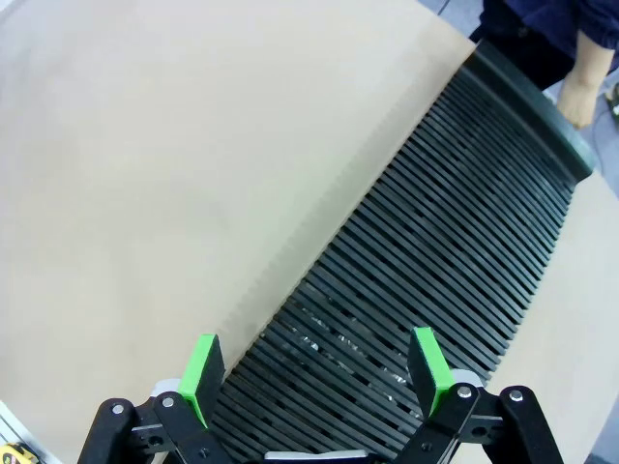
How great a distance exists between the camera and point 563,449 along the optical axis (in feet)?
0.894

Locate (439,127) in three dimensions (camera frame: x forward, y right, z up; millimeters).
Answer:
(274, 110, 95)

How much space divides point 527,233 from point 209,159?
28.2cm

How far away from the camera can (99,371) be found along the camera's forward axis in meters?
0.226

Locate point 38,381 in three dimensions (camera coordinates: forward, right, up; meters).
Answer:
(0.214, -0.230, -0.121)

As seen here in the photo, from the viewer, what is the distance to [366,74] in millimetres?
297

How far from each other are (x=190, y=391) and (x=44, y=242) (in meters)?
0.229

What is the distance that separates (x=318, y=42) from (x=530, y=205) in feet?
0.823

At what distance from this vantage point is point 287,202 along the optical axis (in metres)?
0.268

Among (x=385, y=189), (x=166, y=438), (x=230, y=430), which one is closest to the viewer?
(x=166, y=438)

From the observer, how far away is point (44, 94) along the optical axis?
24.7cm

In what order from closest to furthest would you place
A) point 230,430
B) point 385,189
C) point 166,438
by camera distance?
1. point 166,438
2. point 230,430
3. point 385,189

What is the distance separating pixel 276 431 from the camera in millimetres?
220

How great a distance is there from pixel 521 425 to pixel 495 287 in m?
0.203

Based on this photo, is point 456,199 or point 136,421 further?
point 456,199

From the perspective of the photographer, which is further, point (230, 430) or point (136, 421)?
point (230, 430)

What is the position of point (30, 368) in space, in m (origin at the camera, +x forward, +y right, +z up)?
(0.214, -0.238, -0.111)

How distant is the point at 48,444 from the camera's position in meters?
0.206

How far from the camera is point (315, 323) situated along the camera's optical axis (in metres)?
0.236

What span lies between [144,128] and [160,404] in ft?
0.784

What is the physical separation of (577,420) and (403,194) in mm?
343

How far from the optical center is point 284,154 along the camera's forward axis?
0.274 m
